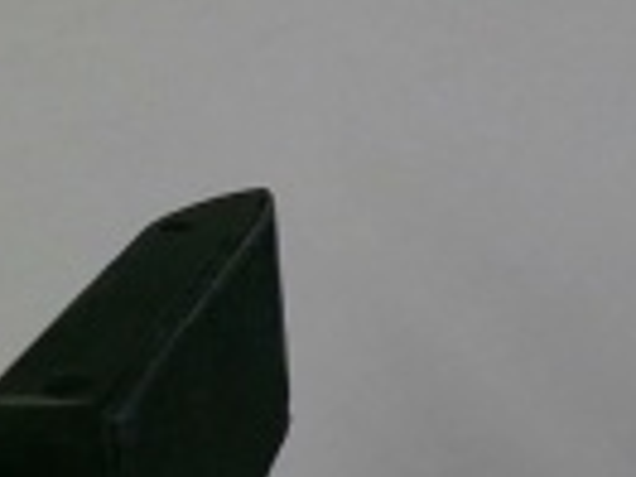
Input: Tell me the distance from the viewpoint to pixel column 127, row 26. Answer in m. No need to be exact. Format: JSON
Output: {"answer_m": 0.26}
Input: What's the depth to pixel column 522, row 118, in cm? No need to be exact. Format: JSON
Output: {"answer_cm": 23}
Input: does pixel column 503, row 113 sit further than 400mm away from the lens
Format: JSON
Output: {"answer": false}
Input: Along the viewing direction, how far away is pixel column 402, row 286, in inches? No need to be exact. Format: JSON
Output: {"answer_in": 8}
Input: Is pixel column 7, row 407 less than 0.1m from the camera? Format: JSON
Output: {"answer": true}
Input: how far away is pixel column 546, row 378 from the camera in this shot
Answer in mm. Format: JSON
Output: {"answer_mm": 187}
